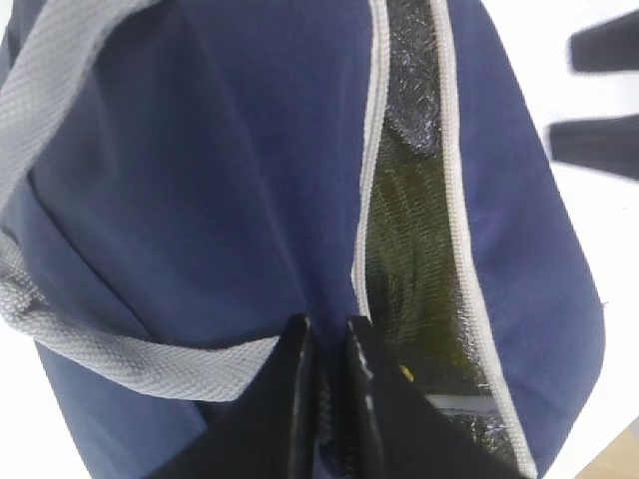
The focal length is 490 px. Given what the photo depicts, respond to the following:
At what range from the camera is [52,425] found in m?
0.278

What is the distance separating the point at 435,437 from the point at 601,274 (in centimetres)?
46.1

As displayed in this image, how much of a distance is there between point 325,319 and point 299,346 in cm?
2.1

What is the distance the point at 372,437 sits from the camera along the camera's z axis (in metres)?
0.071

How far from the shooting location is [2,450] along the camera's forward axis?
10.57 inches

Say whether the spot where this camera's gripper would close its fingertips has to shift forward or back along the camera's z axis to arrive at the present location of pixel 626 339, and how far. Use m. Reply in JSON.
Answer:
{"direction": "forward", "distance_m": 0.344}

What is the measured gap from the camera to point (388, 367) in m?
0.091

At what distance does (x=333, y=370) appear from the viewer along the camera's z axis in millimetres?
107

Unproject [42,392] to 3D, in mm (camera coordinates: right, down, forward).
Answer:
(-156, 96, 279)

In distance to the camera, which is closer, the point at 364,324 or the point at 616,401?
the point at 364,324

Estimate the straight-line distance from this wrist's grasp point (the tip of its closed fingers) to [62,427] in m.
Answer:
0.232

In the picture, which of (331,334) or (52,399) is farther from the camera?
(52,399)

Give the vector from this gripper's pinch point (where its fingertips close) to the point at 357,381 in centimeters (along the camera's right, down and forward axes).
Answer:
(0.5, -0.4, -3.3)

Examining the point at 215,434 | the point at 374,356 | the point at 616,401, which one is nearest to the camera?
the point at 215,434

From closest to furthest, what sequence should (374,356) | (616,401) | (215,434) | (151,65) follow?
1. (215,434)
2. (374,356)
3. (151,65)
4. (616,401)

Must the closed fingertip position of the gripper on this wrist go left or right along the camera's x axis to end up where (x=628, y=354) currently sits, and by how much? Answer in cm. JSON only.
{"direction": "right", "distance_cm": 28.6}

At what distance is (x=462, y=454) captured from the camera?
0.065 meters

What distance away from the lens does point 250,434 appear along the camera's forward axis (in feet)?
0.231

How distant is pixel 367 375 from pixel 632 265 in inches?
19.31

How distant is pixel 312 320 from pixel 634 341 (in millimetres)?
472

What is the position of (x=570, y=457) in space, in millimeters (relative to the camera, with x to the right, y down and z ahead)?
(214, 199, 421)

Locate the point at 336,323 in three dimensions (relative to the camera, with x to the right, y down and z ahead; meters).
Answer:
(0.004, 0.023, 0.114)

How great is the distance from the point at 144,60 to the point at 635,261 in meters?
0.505

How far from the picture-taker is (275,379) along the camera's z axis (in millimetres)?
87

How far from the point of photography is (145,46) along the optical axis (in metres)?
0.131

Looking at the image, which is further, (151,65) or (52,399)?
(52,399)

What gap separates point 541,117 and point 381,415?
0.435 m
